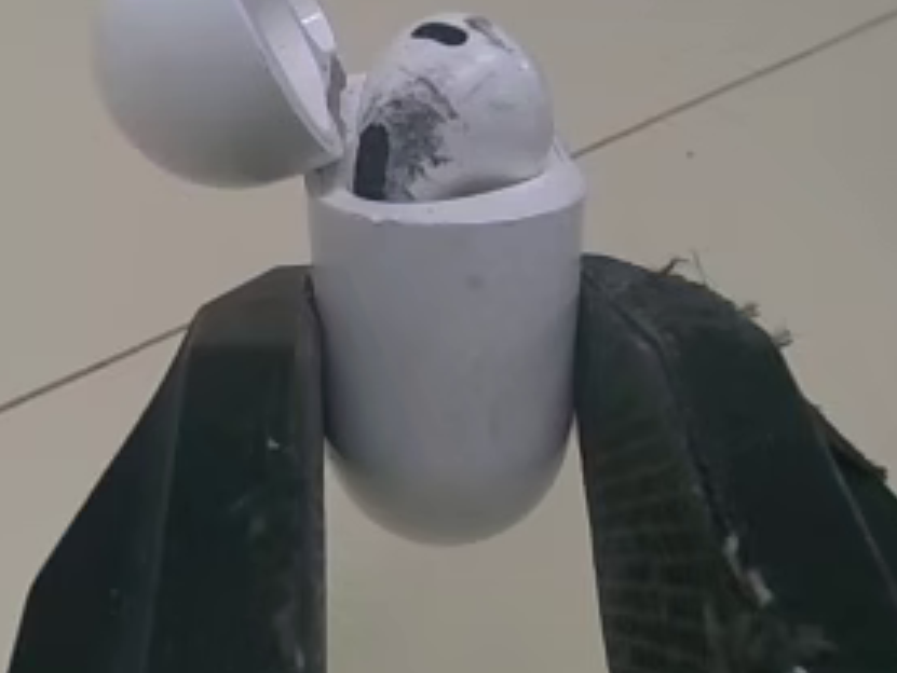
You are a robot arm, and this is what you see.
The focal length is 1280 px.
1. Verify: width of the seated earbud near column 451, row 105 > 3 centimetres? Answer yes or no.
No.
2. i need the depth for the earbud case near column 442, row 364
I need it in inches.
It's 3.3 inches away.
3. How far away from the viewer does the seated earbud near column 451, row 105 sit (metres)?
That's 0.085 metres.
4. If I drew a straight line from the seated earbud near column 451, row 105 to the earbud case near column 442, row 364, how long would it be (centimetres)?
I get 1.7 centimetres.
